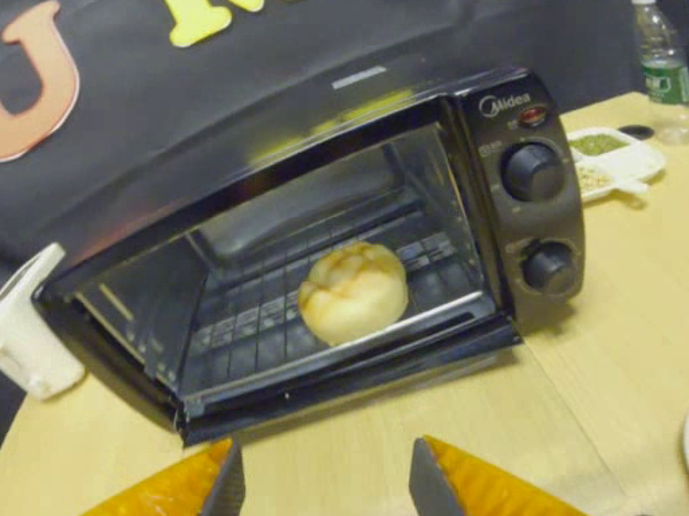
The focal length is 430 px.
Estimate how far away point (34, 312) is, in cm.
46.8
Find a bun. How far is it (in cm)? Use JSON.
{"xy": [353, 291], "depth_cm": 32.8}
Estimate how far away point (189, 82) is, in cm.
66.1
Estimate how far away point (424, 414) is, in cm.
28.2
